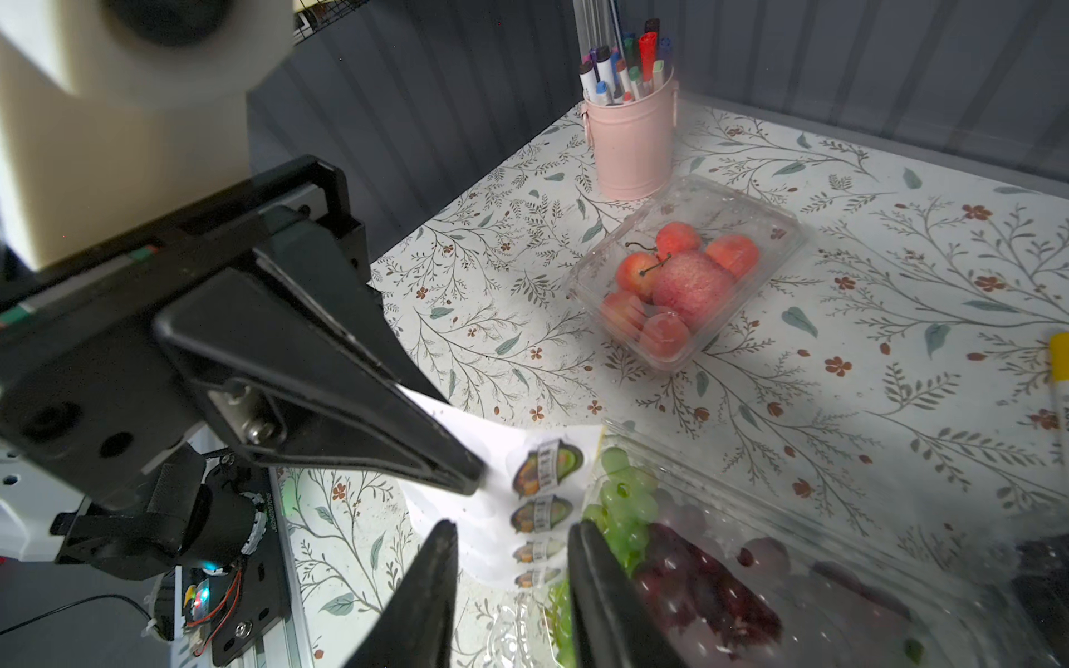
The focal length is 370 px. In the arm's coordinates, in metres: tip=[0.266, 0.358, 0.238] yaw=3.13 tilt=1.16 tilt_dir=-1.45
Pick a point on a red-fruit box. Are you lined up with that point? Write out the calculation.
Red-fruit box: pixel (670, 276)
Going straight down, the gripper lands at: (528, 547)
Gap right in the image ≈ 0.088 m
Gap up in the image ≈ 0.219 m
Image right, in the arm's axes = (cos(yaw), sin(yaw)) = (cos(3.13), sin(3.13)) = (-1.000, 0.012)
Image up, in the arm's axes = (-sin(yaw), cos(yaw)) = (-0.012, -1.000)
Move = gap right × image right + gap up × image up = 0.088 × (-1.000, 0.012) + 0.219 × (-0.012, -1.000) = (-0.091, -0.218) m
Target = tip + move = (0.266, 0.358) + (-0.091, -0.218) = (0.175, 0.140) m
Length of the move = √((-0.091)² + (-0.218)²) = 0.236 m
Lined up (within 0.02 m)? 0.236 ≥ 0.02, so no
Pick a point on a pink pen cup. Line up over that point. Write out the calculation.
Pink pen cup: pixel (629, 131)
Going straight down, the gripper lands at: (528, 547)
Gap right in the image ≈ 0.086 m
Gap up in the image ≈ 0.391 m
Image right, in the arm's axes = (cos(yaw), sin(yaw)) = (cos(3.13), sin(3.13)) = (-1.000, 0.012)
Image up, in the arm's axes = (-sin(yaw), cos(yaw)) = (-0.012, -1.000)
Move = gap right × image right + gap up × image up = 0.086 × (-1.000, 0.012) + 0.391 × (-0.012, -1.000) = (-0.091, -0.390) m
Target = tip + move = (0.266, 0.358) + (-0.091, -0.390) = (0.175, -0.032) m
Length of the move = √((-0.091)² + (-0.390)²) = 0.400 m
Lined up before moving (within 0.02 m)? 0.400 ≥ 0.02, so no
